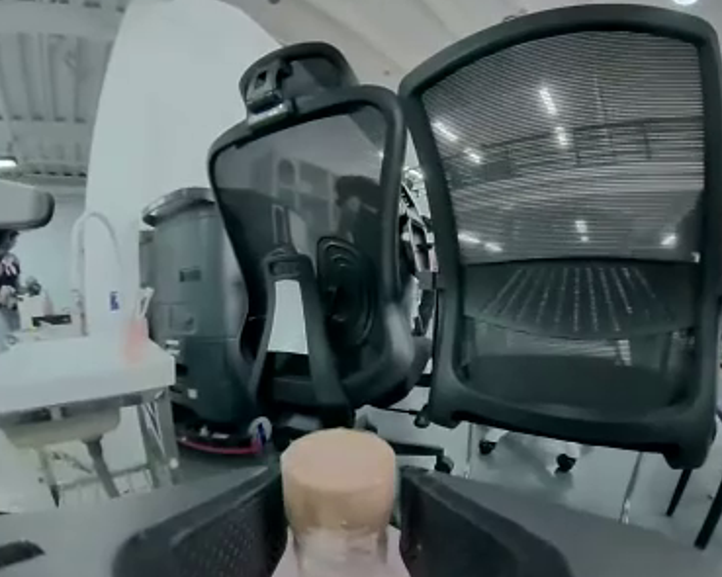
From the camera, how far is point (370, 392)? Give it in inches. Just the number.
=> 23.8
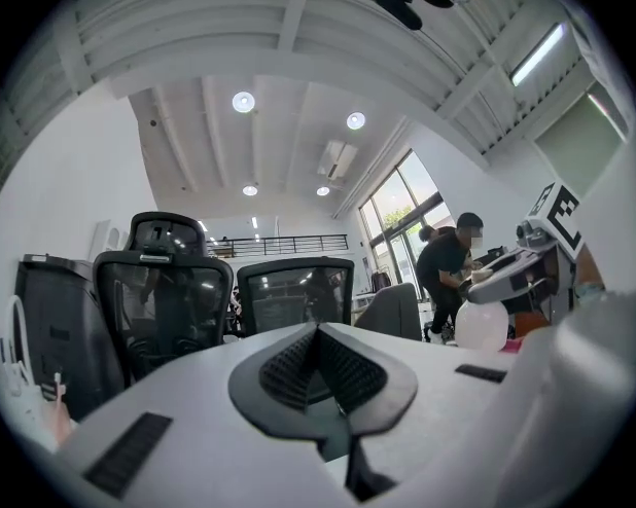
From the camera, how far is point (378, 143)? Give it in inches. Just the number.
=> 173.8
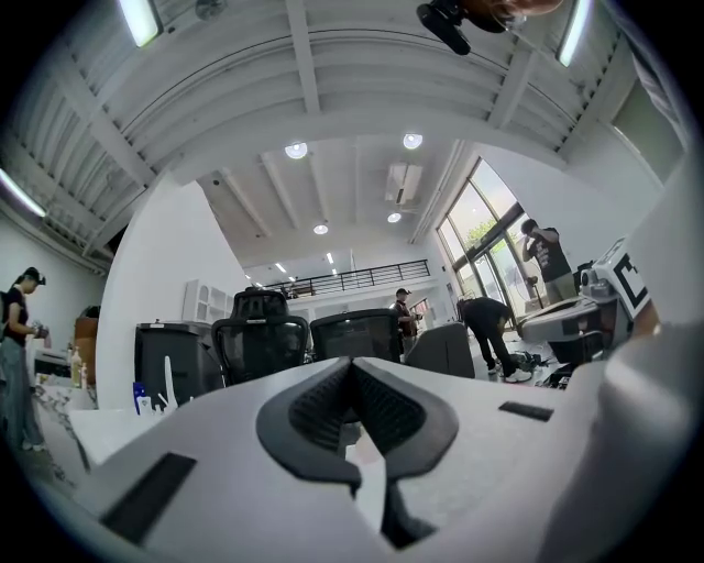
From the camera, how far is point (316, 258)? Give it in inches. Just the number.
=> 269.2
